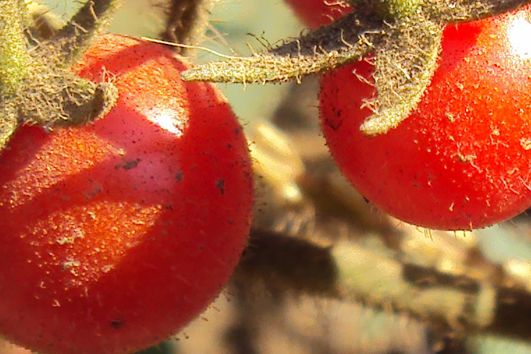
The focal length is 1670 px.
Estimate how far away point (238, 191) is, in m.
0.09
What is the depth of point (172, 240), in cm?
9.1
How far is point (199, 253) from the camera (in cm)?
9.2
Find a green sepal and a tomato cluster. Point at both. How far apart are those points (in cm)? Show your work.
Green sepal: pixel (299, 54), depth ~ 8.5 cm
Tomato cluster: pixel (474, 119), depth ~ 8.8 cm
Difference across the image ~ 1.0 cm
Depth difference = 8.8 - 8.5 = 0.3 cm
Distance = sqrt(difference across the image**2 + depth difference**2) = sqrt(1.0**2 + 0.3**2) = 1.0 cm
